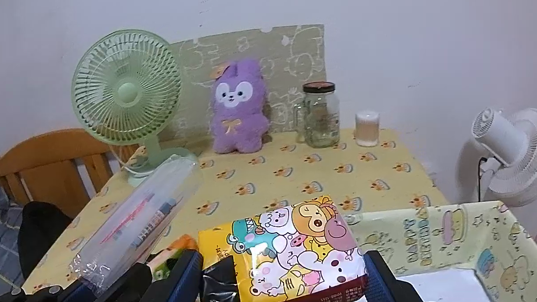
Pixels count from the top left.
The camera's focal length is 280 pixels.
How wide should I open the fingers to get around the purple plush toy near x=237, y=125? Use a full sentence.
The real width of the purple plush toy near x=237, y=125 is roughly 117 millimetres.
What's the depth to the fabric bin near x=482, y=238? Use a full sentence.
The camera sees the fabric bin near x=482, y=238 at a depth of 239 millimetres.
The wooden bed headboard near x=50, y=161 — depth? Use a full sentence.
In camera coordinates, the wooden bed headboard near x=50, y=161 has a depth of 742 millimetres.
